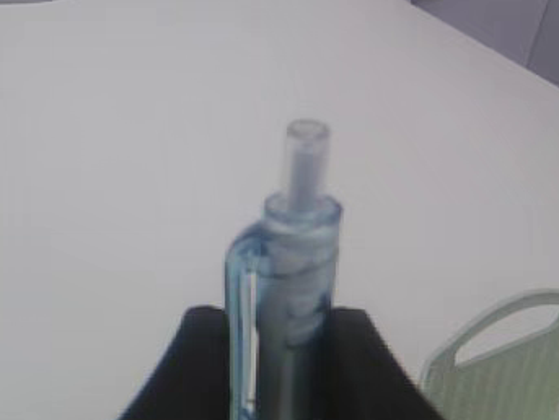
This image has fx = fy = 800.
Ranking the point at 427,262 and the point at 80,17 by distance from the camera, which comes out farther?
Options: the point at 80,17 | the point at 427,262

the point at 80,17

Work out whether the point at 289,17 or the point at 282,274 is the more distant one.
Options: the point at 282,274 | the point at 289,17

the point at 289,17

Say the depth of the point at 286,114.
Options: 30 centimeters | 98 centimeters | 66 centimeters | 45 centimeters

66 centimeters

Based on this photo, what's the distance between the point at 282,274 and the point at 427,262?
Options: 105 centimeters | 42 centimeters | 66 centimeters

42 centimeters

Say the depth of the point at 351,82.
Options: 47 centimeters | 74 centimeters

74 centimeters

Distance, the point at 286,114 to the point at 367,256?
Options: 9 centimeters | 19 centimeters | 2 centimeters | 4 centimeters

19 centimeters

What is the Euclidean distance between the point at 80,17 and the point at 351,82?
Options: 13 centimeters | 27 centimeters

27 centimeters

